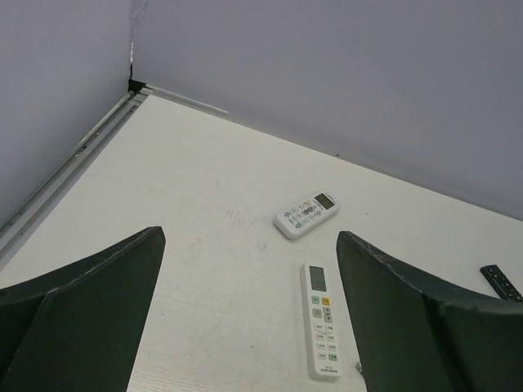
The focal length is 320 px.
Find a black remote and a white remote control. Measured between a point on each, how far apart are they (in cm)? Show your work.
Black remote: pixel (493, 273), depth ≈ 56.0 cm
White remote control: pixel (322, 342), depth ≈ 38.1 cm
Difference across the image ≈ 34.0 cm
Depth difference = 56.0 - 38.1 = 17.9 cm
Distance = √(difference across the image² + depth difference²) = √(34.0² + 17.9²) = 38.4 cm
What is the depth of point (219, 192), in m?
0.523
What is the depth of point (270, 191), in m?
0.558
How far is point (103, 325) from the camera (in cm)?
9.4
